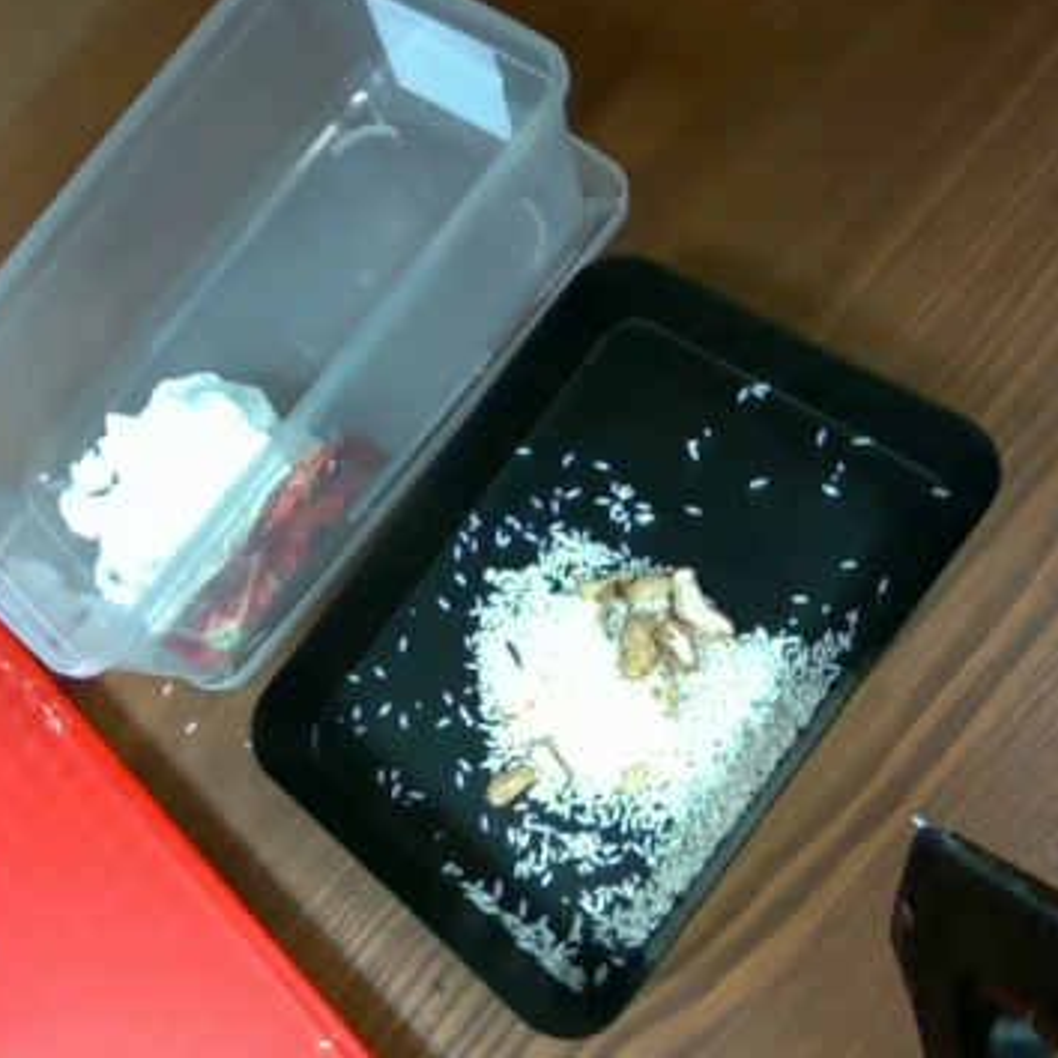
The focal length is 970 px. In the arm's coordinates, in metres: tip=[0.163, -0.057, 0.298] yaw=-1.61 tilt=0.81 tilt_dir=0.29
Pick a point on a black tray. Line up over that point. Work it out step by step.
Black tray: pixel (641, 357)
Going straight down, the gripper lands at: (694, 852)
Gap right in the picture ≈ -0.006 m
Gap up in the picture ≈ 0.210 m
Picture right, in the arm's axes = (cos(yaw), sin(yaw)) = (cos(-1.61), sin(-1.61)) = (-0.039, -0.999)
Picture up, in the arm's axes = (-sin(yaw), cos(yaw)) = (0.999, -0.039)
Move = gap right * picture right + gap up * picture up = -0.006 * (-0.039, -0.999) + 0.210 * (0.999, -0.039) = (0.210, -0.002) m
New position = tip + move = (0.163, -0.057) + (0.210, -0.002) = (0.373, -0.059) m
Length of the move = sqrt(0.210^2 + (-0.002)^2) = 0.210 m
Already lined up (within 0.02 m)? 0.210 >= 0.02, so no
